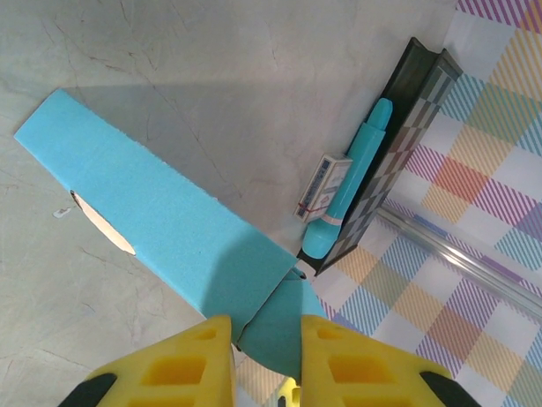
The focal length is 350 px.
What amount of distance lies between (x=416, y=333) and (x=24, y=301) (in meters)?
0.785

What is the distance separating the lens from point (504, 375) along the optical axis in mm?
724

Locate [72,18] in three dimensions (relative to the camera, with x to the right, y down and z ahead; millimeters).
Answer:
(-79, -73, 135)

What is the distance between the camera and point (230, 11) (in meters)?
0.192

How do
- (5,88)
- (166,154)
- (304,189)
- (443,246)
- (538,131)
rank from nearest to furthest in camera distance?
1. (5,88)
2. (166,154)
3. (304,189)
4. (538,131)
5. (443,246)

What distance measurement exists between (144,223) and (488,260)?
90.1cm

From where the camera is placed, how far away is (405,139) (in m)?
0.507

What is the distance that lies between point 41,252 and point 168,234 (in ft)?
0.391

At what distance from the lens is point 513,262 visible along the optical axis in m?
0.768

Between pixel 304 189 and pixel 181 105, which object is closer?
pixel 181 105

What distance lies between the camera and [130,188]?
0.119m

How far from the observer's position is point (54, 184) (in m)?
0.167

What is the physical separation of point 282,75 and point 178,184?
0.176 meters

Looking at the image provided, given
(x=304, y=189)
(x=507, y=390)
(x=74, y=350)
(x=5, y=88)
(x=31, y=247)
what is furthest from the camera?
(x=507, y=390)

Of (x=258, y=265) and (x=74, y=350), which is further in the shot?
(x=74, y=350)

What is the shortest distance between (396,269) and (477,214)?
0.225m

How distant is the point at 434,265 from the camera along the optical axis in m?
0.866

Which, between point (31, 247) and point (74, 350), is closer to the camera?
point (31, 247)

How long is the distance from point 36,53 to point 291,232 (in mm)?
380

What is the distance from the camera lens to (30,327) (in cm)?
20.6

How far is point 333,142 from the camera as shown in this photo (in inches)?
16.35

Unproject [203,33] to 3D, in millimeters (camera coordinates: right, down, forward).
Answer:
(-37, -92, 186)

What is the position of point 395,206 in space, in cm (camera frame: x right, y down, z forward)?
(32.4, 0.7, 90.8)
